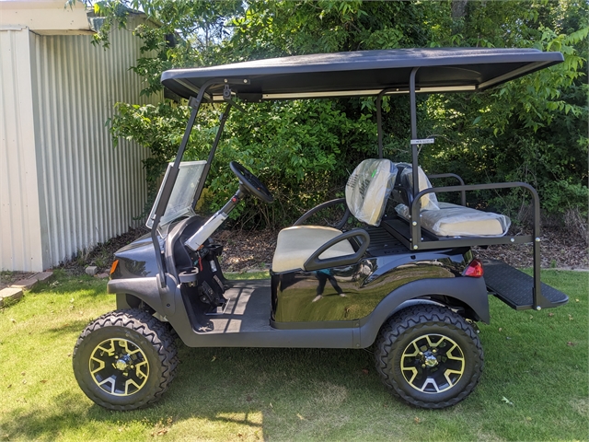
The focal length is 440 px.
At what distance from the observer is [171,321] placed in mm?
2377

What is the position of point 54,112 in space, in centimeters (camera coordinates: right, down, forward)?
(-267, -121, 491)

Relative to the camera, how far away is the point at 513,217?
603cm

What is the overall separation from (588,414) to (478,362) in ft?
2.00

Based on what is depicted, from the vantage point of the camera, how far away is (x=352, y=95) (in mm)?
3391

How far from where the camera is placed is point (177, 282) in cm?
238

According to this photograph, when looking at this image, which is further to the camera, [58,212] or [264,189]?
[58,212]

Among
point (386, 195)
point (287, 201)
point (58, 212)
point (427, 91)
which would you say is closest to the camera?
point (386, 195)

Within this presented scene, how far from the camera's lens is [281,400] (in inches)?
98.8

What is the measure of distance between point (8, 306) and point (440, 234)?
377 cm

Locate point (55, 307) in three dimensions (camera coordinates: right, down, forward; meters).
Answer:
(-2.14, 0.77, 3.94)

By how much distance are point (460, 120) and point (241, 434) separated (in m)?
5.50

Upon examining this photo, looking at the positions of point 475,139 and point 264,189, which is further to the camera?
point 475,139

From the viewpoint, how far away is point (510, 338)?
10.4 feet

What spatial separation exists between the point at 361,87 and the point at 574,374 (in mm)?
2316

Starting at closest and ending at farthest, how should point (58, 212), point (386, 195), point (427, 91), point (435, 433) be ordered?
point (435, 433), point (386, 195), point (427, 91), point (58, 212)

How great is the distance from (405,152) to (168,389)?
4.16 meters

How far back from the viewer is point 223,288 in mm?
3141

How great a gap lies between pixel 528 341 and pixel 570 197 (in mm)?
3796

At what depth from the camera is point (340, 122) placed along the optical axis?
18.0 ft

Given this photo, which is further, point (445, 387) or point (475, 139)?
point (475, 139)

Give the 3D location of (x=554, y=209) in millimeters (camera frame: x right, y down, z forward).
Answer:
(3594, -159, 6086)

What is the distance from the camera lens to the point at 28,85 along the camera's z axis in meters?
4.55
